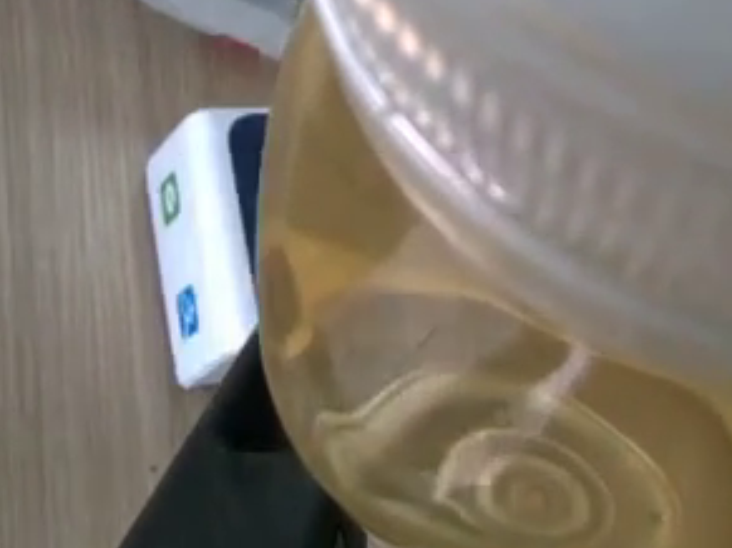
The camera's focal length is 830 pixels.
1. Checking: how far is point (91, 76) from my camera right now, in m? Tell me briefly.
Point (91, 76) lies at roughly 0.356 meters from the camera.
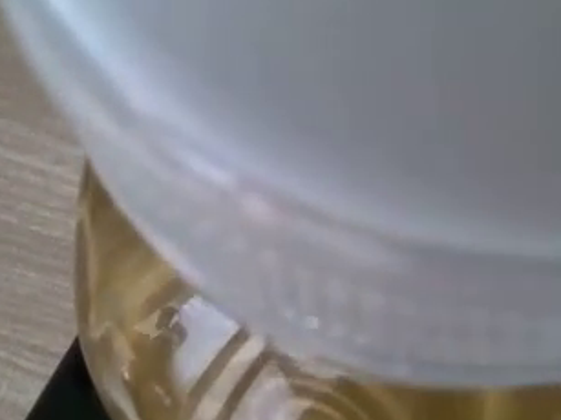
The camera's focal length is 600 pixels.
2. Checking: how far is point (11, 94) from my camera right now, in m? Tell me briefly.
Point (11, 94) lies at roughly 0.227 meters from the camera.
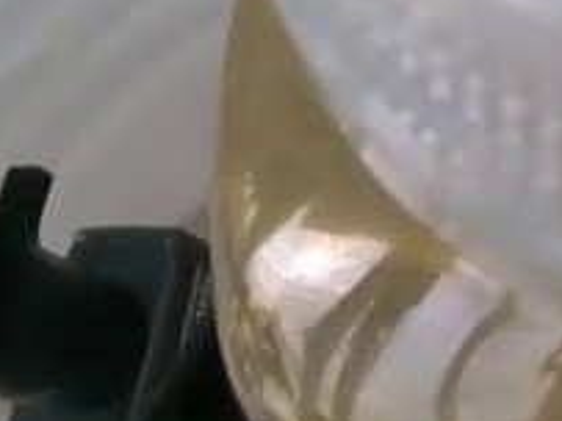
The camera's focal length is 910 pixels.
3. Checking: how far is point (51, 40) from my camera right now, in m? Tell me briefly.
Point (51, 40) lies at roughly 0.267 meters from the camera.
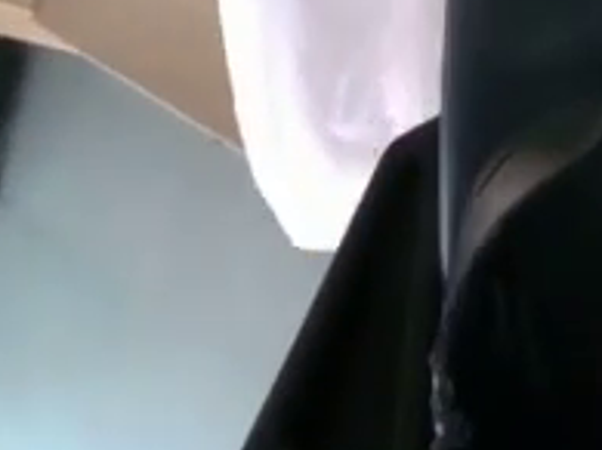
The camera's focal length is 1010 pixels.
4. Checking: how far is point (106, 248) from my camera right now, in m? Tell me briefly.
Point (106, 248) lies at roughly 1.953 meters from the camera.
